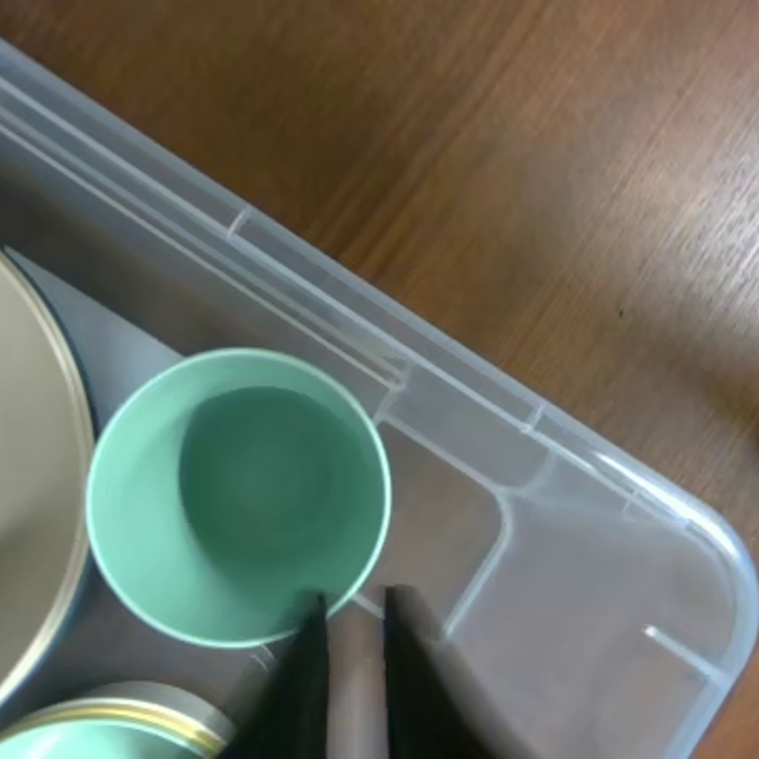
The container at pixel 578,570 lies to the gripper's right.
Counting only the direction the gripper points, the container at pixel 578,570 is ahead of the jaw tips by 15.6 centimetres.
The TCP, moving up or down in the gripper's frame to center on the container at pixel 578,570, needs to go 12.8 centimetres down.
